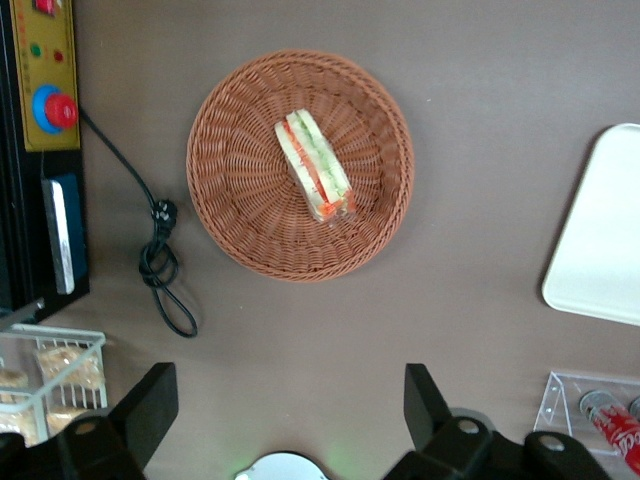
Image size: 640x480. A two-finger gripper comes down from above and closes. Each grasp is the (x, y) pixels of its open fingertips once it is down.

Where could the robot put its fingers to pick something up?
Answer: [[133, 256], [187, 261]]

